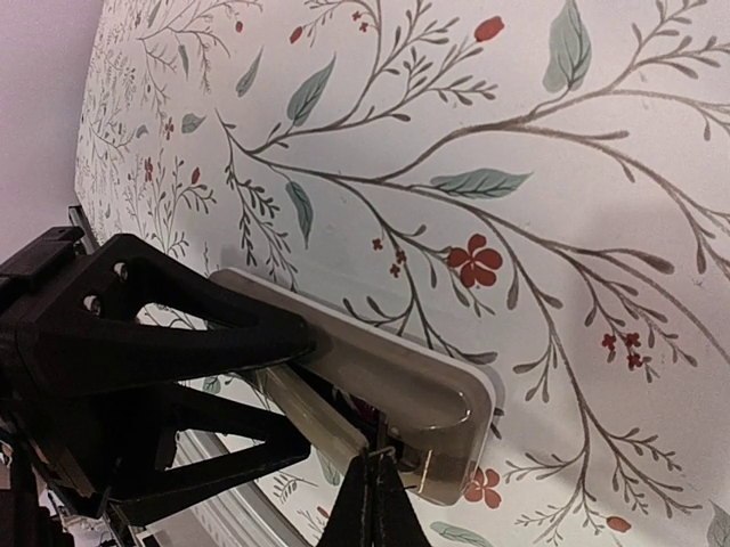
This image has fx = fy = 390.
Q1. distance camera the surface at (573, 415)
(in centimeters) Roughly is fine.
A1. 9 cm

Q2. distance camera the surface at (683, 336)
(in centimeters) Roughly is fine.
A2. 7 cm

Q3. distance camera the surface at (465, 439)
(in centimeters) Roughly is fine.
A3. 9 cm

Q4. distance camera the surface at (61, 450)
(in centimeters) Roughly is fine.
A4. 9 cm

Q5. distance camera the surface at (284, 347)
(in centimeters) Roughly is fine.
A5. 11 cm

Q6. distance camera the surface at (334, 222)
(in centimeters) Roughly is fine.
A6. 14 cm

